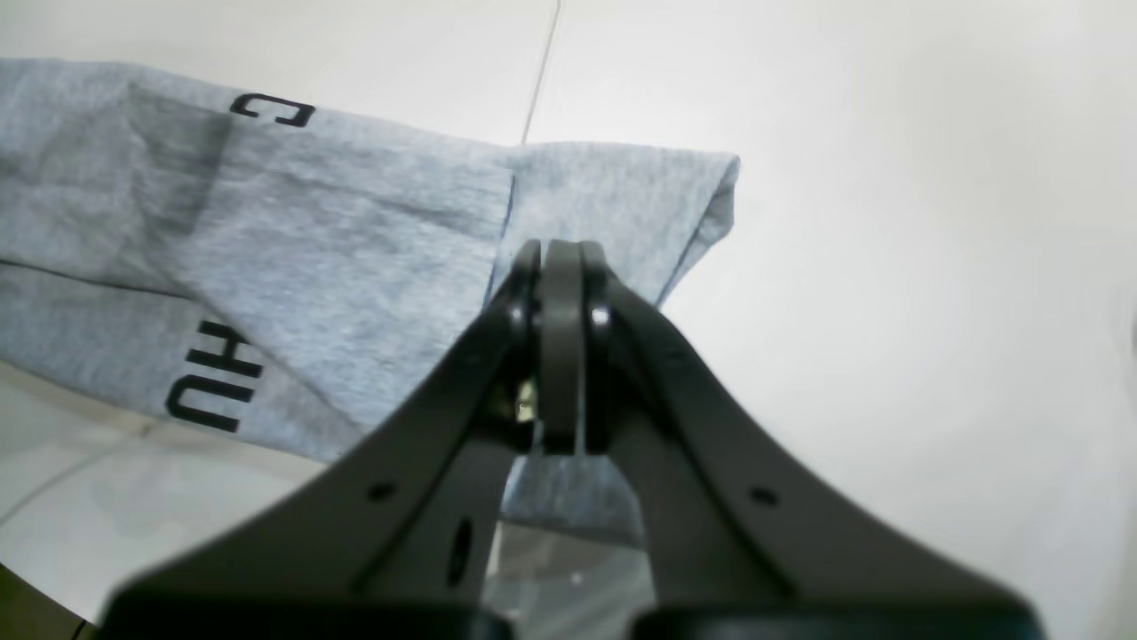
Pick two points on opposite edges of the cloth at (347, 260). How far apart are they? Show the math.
True size ≈ 15.6 cm
Edges: (318, 458), (369, 118)
Apparent size = √((369 - 318)² + (458 - 118)²) = 344 px
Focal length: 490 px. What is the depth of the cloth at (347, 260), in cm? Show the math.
Depth = focal length · true size / apparent size = 490 · 15.6 / 344 = 22.2 cm
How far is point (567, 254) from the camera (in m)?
0.107
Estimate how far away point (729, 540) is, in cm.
5.4
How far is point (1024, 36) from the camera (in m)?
0.230
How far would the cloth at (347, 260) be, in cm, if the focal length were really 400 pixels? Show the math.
Depth = focal length · true size / apparent size = 400 · 15.6 / 344 = 18.1 cm
